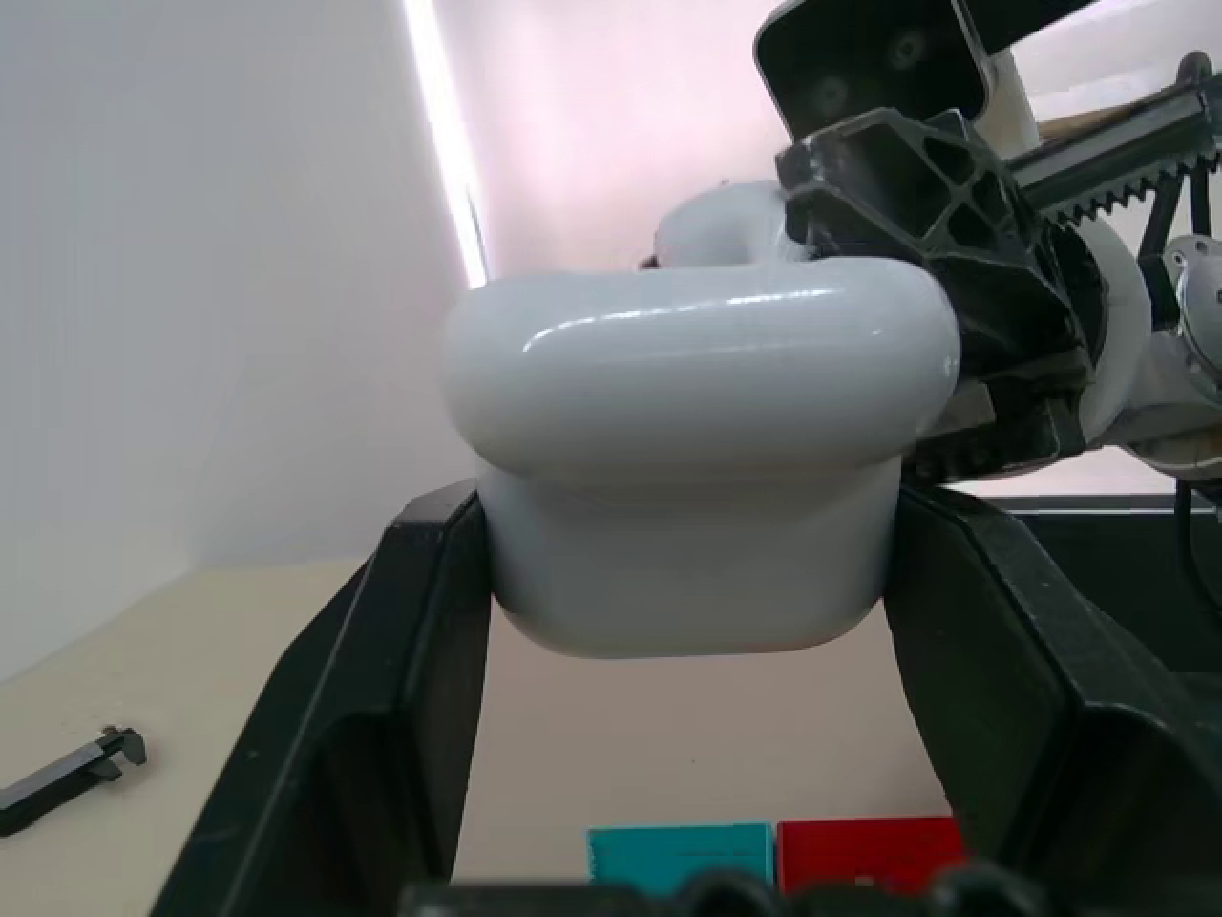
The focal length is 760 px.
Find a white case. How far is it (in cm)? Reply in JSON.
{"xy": [695, 449], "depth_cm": 7.1}
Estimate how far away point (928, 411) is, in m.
0.070
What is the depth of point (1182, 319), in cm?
22.1
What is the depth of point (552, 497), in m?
0.084
